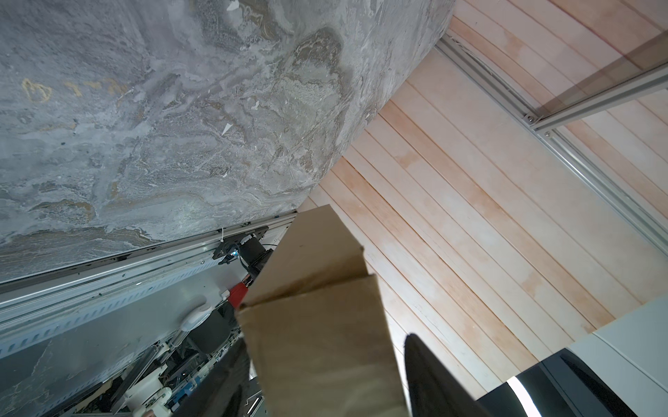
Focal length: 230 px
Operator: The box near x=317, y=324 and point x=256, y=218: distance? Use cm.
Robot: ~59.2 cm.
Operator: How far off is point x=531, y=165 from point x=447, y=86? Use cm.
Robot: ~34.2 cm.
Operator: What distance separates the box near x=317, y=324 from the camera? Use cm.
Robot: ~8.1 cm.
